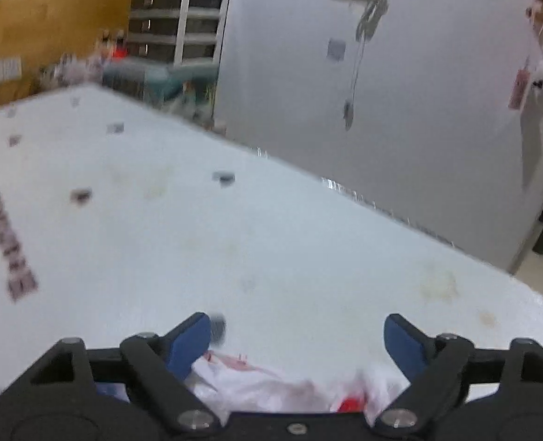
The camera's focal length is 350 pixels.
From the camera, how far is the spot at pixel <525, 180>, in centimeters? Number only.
67.3
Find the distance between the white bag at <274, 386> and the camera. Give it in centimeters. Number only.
16.9
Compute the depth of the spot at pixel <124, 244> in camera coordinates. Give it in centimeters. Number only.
29.5
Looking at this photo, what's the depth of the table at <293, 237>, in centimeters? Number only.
33.2
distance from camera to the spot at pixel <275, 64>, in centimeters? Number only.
104.1
